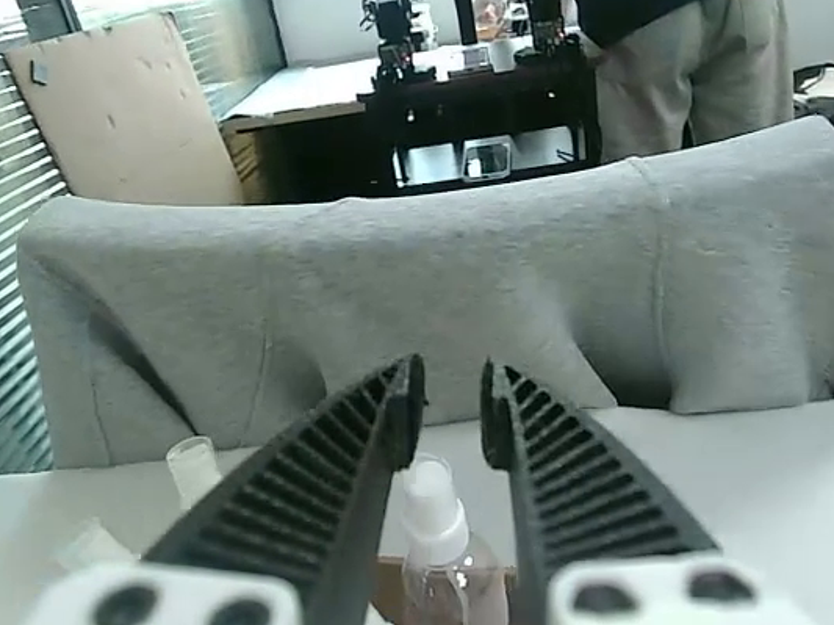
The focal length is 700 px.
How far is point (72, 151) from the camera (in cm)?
112.4
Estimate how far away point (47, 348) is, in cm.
44.3
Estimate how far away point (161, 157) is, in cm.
136.1
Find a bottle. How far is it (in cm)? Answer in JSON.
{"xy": [454, 575], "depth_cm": 26.6}
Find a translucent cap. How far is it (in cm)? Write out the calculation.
Location: (437, 525)
Endpoints: (403, 510), (461, 508)
Size in pixels = √((461 − 403)² + (510 − 508)²) = 58 px
True size ≈ 2.1 cm
Distance = focal length × true size / size in pixels = 700 × 2.1 / 58 = 25.3 cm
